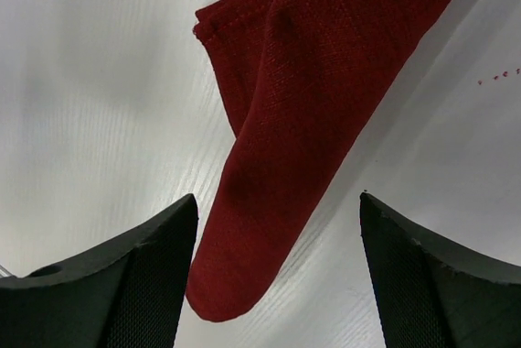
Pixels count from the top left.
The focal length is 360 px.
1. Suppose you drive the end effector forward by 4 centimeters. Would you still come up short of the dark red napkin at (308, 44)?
nope
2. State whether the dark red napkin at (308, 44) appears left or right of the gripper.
right
